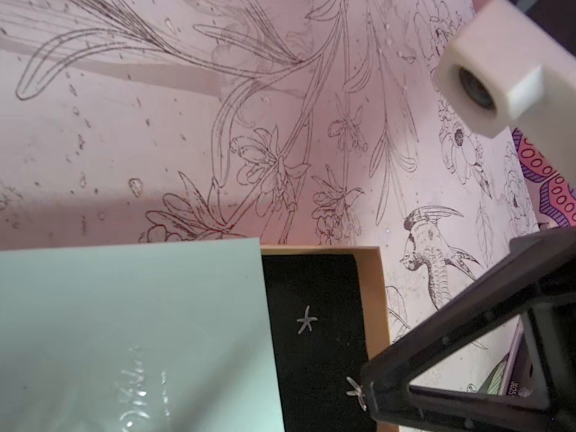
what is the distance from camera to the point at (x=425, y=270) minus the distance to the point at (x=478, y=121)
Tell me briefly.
The point at (x=425, y=270) sits 15.4cm further back.
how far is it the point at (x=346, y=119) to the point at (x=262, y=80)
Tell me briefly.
Roughly 7.0cm.
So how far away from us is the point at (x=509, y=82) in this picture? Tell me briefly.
Roughly 12.4cm from the viewpoint.
